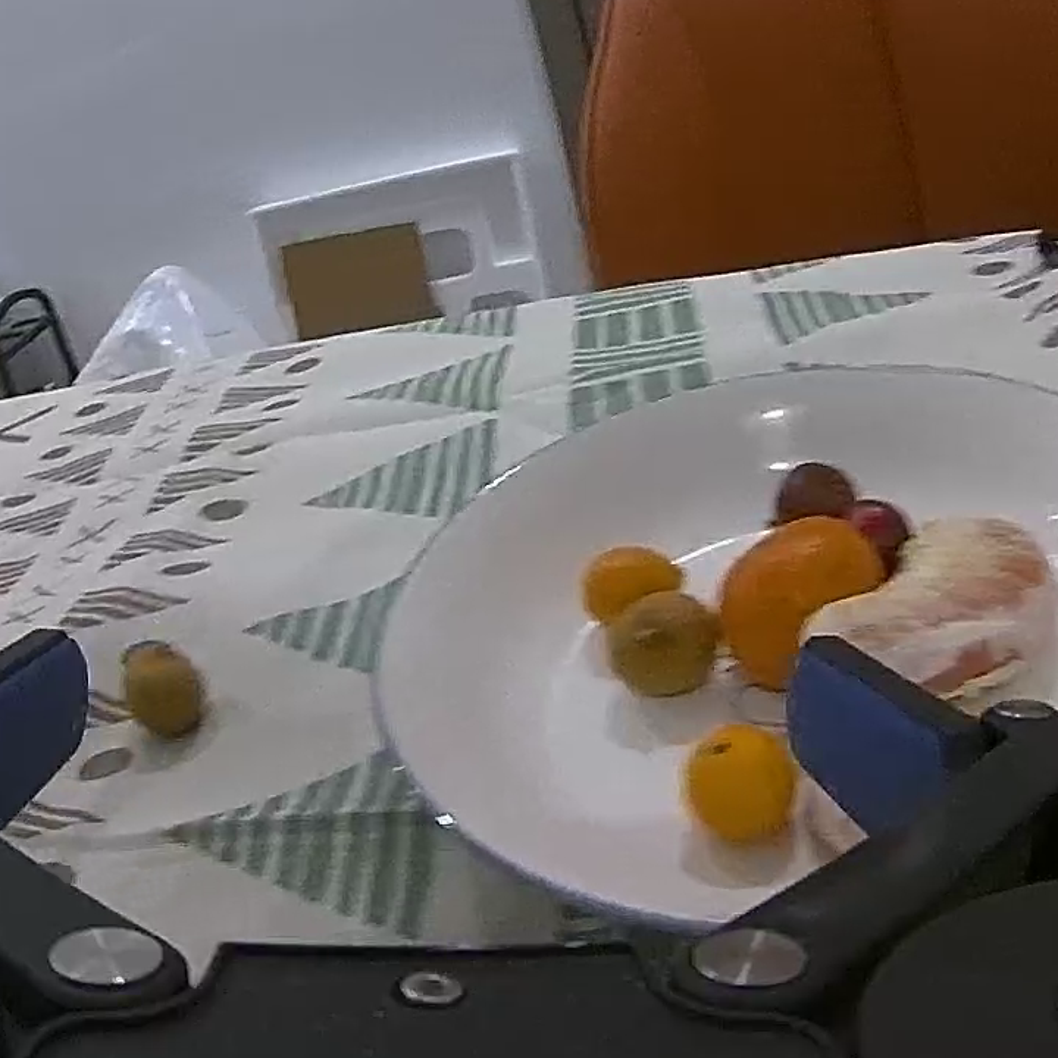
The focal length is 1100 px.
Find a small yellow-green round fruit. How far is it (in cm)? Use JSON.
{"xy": [664, 638], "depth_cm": 24.9}
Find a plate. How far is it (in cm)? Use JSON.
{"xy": [501, 704], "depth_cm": 25.6}
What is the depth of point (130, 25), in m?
1.702
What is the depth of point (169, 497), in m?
0.437
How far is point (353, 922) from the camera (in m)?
0.221
